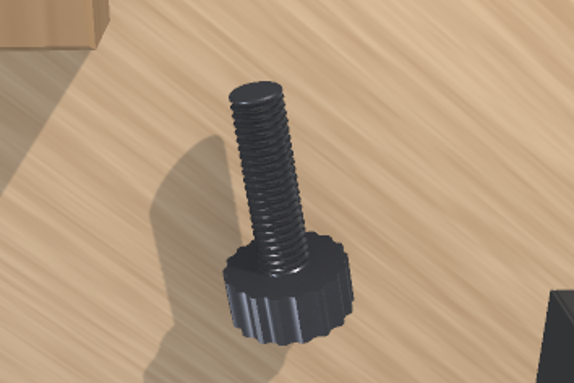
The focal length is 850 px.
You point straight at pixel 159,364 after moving 0.022m to the left and 0.057m down.
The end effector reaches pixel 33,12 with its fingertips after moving 0.041m to the left, 0.044m up and 0.042m forward.
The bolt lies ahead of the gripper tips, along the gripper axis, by 0.048m.
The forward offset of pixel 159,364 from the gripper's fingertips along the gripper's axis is 0.066m.
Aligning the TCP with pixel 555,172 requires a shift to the right.
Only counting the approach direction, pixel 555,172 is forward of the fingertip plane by 0.066m.
